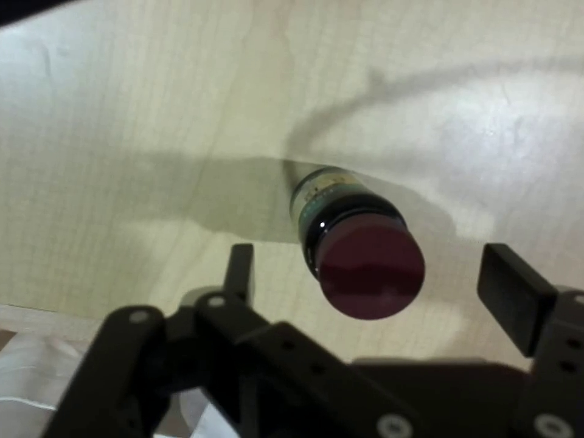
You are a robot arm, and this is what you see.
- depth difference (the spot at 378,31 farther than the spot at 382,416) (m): 0.159
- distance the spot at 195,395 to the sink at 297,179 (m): Can't see any sink.
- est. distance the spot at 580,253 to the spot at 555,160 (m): 0.064
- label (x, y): 314,188
